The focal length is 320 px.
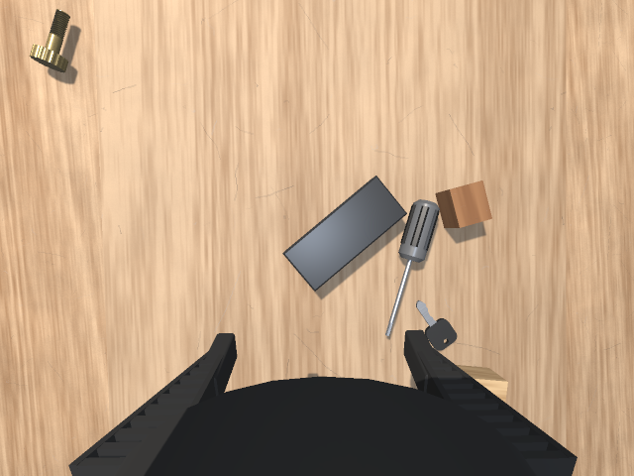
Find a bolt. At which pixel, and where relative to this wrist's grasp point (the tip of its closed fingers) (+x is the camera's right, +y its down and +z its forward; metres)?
(52,45), offset (-0.179, -0.170, 0.093)

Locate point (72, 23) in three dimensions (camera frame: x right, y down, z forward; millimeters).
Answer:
(-174, -153, 225)

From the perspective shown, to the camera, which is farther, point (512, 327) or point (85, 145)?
point (512, 327)

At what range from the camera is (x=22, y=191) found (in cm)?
22.6

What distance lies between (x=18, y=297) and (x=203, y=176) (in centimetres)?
15.8

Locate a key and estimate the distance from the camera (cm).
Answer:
(437, 329), 24.2 cm

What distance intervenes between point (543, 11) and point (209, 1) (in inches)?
9.95

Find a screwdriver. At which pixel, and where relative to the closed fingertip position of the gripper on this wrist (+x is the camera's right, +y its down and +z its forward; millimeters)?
(415, 242), offset (68, -37, 102)

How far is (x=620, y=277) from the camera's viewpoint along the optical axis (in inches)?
9.98

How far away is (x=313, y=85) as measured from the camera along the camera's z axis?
23.6 cm

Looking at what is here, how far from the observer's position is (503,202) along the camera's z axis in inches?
9.69

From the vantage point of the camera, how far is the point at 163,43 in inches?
9.01

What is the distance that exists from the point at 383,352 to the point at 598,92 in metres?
0.264

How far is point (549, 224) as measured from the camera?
24.9cm

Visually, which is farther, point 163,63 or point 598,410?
point 598,410

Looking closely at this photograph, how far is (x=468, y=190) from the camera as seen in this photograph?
220 mm

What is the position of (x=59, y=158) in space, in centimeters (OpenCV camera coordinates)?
(-18.4, -5.7, 22.7)

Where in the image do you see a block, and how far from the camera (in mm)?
(345, 233), 220 mm

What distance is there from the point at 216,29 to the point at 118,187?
0.444 feet

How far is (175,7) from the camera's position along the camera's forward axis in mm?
229
